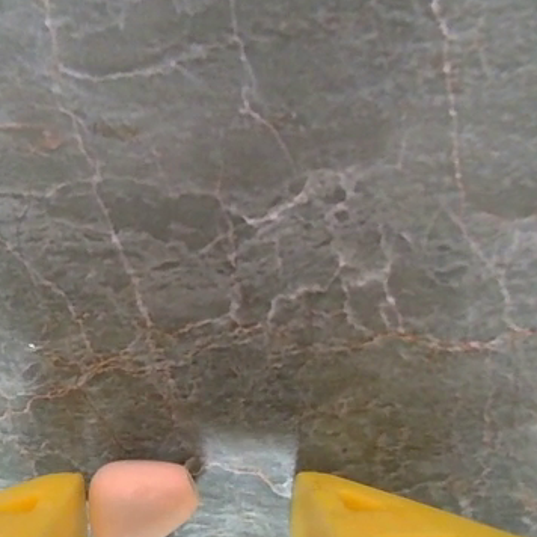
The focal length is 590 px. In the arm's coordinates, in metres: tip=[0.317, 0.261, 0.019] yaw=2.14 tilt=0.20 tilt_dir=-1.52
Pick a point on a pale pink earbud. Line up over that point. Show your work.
Pale pink earbud: at (139, 500)
Going straight down, the gripper lands at: (189, 498)
Offset right in the picture ~ -0.007 m
Offset up in the picture ~ 0.003 m
Picture right, in the arm's axes = (cos(yaw), sin(yaw)) = (cos(2.14), sin(2.14)) = (-0.539, 0.842)
Picture up, in the arm's axes = (-sin(yaw), cos(yaw)) = (-0.842, -0.539)
Move = offset right * picture right + offset up * picture up = -0.007 * (-0.539, 0.842) + 0.003 * (-0.842, -0.539) = (0.001, -0.008) m
Target = tip + move = (0.317, 0.261) + (0.001, -0.008) = (0.318, 0.253) m
Length of the move = sqrt(0.001**2 + (-0.008)**2) = 0.008 m
Lined up before the move (within 0.02 m)? 0.008 < 0.02, so yes
